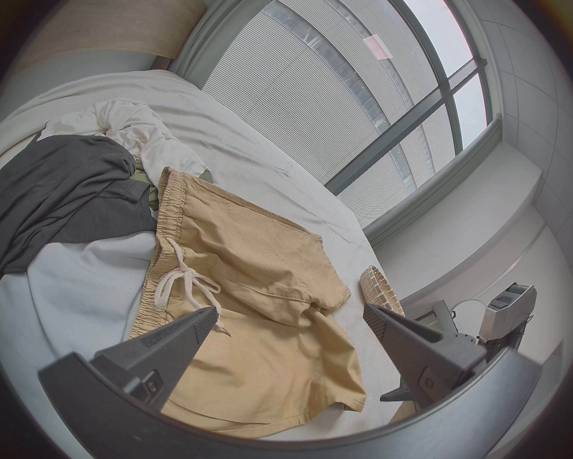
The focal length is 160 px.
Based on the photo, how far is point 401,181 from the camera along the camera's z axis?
1.38m

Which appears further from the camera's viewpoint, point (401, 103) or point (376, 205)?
point (376, 205)

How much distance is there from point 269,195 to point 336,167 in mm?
1130

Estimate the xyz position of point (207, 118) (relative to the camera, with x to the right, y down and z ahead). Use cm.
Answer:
(-30.6, -42.9, 49.4)

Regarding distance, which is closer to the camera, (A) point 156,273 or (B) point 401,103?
(A) point 156,273

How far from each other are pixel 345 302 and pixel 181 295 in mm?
414

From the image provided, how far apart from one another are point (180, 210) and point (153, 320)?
13.1 centimetres

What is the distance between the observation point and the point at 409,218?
5.199 ft

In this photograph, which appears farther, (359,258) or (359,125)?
(359,125)

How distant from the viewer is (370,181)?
4.472ft

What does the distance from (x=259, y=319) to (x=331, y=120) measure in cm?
134.8

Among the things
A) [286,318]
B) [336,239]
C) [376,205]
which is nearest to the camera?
[286,318]

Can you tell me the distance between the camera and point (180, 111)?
0.39 m

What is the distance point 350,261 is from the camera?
0.64 m

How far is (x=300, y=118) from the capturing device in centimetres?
102.0

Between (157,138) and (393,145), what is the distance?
5.091 ft

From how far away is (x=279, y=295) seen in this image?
229mm

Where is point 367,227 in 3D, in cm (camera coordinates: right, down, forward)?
(94.6, -2.3, 172.1)

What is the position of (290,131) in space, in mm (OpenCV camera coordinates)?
(30, -741, 1081)

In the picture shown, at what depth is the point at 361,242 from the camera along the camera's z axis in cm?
103.1

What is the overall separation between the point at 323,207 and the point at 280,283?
0.66 meters

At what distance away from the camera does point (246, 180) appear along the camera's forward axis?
433mm

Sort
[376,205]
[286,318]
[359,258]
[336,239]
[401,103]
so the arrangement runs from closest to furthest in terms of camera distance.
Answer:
[286,318] → [336,239] → [359,258] → [401,103] → [376,205]
